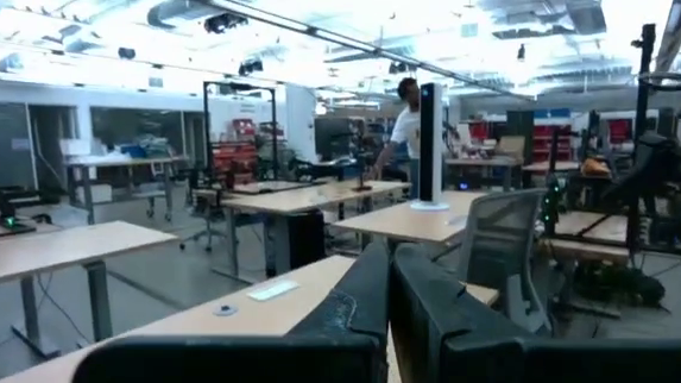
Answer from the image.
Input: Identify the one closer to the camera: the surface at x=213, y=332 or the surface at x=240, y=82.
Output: The surface at x=213, y=332 is closer to the camera.
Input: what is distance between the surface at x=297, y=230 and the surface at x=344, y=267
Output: Estimated: 1.67 m.
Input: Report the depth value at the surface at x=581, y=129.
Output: About 3.65 m from the camera.
